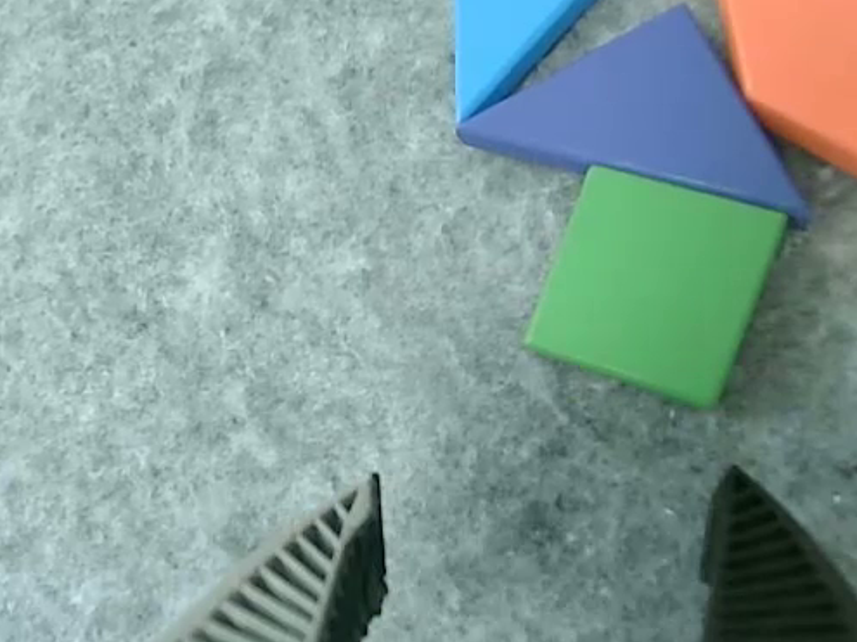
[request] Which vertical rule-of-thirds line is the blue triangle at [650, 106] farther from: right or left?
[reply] left
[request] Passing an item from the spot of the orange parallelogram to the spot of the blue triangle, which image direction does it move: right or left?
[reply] left
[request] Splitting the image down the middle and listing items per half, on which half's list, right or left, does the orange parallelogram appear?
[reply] right
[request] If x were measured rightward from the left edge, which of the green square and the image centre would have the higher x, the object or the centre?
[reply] the object
